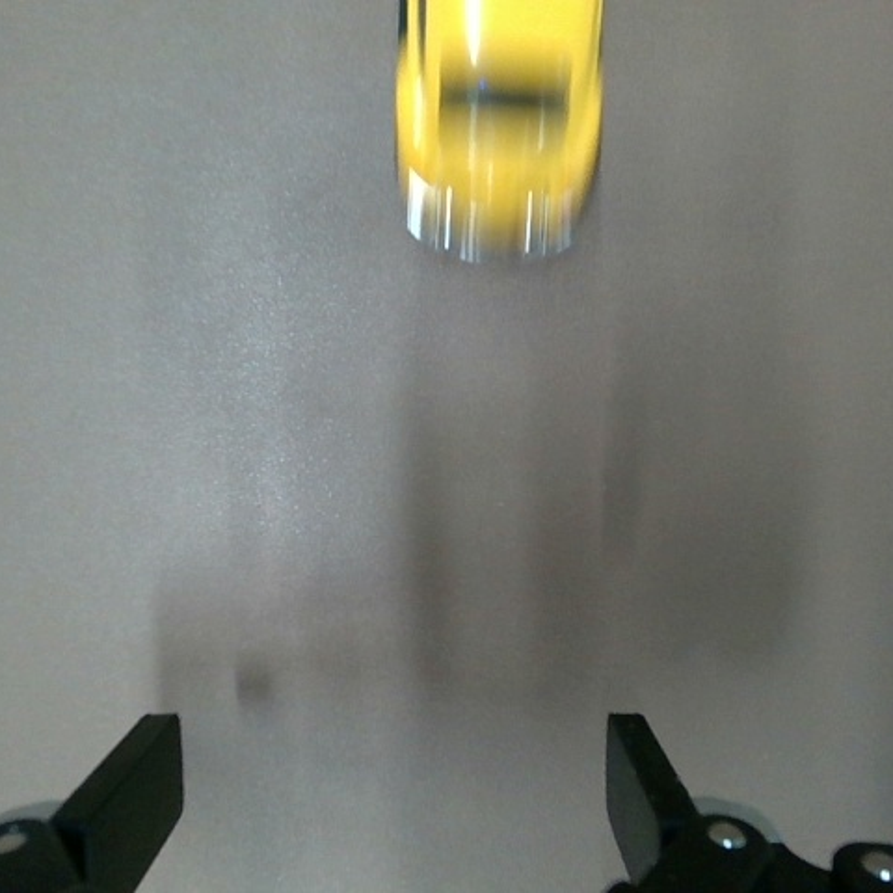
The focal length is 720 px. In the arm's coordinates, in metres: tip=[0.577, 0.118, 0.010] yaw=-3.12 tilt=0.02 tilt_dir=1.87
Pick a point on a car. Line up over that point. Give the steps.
Car: at (499, 75)
Going straight down, the gripper lands at: (399, 698)
Gap right in the image ≈ 0.024 m
Gap up in the image ≈ 0.135 m
Image right, in the arm's axes = (cos(yaw), sin(yaw)) = (cos(-3.12), sin(-3.12)) = (-1.000, -0.022)
Image up, in the arm's axes = (-sin(yaw), cos(yaw)) = (0.022, -1.000)
Move = gap right · image right + gap up · image up = 0.024 · (-1.000, -0.022) + 0.135 · (0.022, -1.000) = (-0.021, -0.136) m
New position = tip + move = (0.577, 0.118) + (-0.021, -0.136) = (0.556, -0.018) m
Distance to move = √((-0.021)² + (-0.136)²) = 0.138 m
Lined up before moving (within 0.02 m)? 0.138 ≥ 0.02, so no
